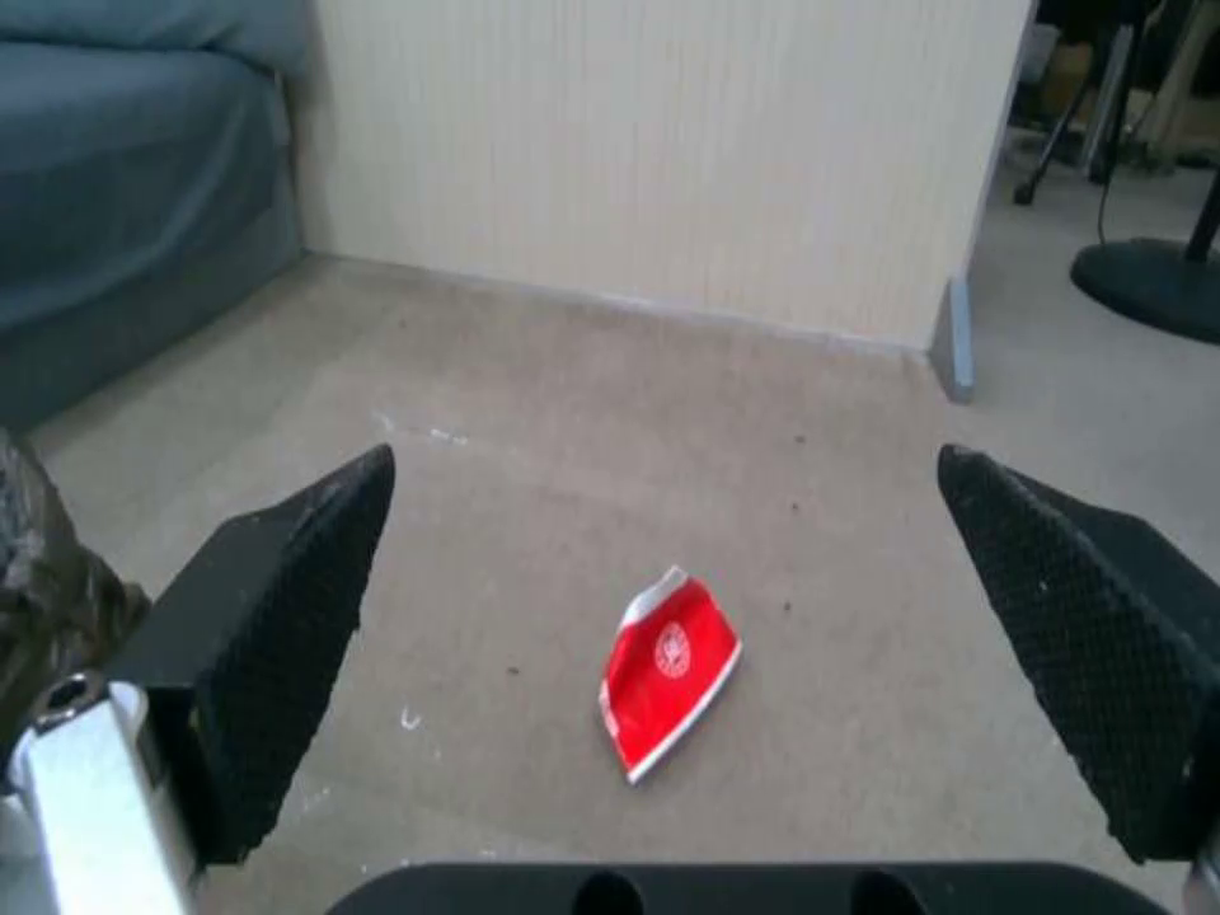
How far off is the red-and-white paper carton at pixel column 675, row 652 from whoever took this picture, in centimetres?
56.9 cm
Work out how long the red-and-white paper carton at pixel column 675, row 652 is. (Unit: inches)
5.7 in
